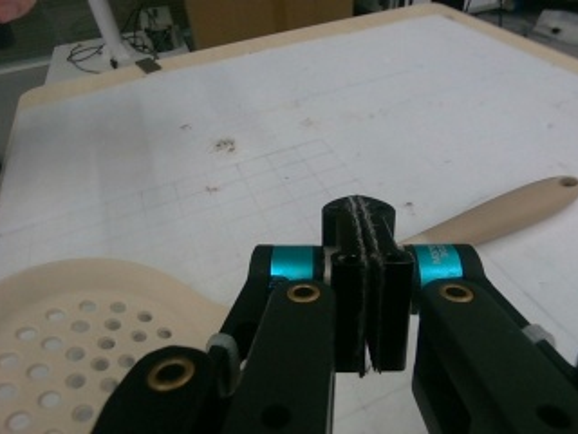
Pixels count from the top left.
In this image, the depth of point [452, 91] is roughly 36 centimeters.
From the lens, point [577, 80] is about 35 centimeters away.
The depth of point [47, 172] minus the depth of point [452, 306] comes out to 26 centimeters.
The distance from the camera to point [33, 226] is 27 centimeters.
